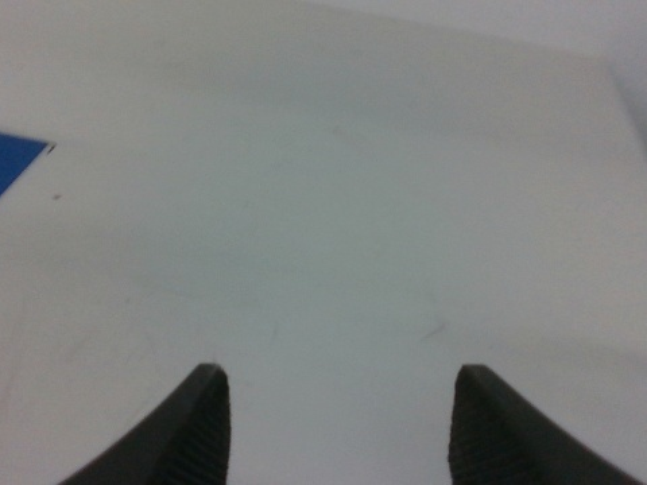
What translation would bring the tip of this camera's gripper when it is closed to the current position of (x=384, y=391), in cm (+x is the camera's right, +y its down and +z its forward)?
(2.3, 3.5, 15.6)

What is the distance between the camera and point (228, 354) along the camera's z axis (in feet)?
0.907

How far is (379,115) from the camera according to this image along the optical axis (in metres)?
0.467

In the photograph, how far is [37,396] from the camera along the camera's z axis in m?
0.248

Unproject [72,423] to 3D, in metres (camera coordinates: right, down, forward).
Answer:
(-0.099, 0.072, 0.241)

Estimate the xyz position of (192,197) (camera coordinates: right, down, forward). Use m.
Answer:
(-0.078, -0.027, 0.359)

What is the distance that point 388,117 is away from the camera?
0.465 m

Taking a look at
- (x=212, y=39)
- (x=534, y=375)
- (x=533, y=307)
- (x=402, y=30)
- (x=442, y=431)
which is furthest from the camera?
(x=402, y=30)

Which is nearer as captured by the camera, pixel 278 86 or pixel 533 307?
pixel 533 307

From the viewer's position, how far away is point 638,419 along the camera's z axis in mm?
282

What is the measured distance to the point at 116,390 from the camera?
255 mm

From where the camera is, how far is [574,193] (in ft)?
1.380

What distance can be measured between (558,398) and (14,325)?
0.250 m

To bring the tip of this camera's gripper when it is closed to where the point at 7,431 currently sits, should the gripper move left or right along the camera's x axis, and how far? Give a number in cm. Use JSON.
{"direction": "left", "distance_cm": 12.7}

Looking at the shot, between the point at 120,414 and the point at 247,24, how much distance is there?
0.413m

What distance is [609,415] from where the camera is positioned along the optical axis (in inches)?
11.10

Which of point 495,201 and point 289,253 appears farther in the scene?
point 495,201

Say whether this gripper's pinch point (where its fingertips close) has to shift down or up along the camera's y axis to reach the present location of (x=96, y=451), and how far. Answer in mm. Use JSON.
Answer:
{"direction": "down", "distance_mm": 49}

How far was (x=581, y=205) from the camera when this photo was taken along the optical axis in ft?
1.345

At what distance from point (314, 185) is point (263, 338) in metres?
0.129

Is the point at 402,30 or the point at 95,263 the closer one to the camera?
the point at 95,263

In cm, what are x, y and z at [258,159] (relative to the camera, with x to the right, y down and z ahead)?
(-4.3, -5.4, 39.9)

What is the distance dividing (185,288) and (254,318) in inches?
1.52

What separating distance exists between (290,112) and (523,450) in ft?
1.269

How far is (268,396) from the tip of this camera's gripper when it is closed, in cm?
15.1

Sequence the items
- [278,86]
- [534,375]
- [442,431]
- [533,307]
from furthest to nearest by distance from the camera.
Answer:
[278,86], [533,307], [534,375], [442,431]

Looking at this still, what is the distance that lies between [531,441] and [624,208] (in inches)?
14.70
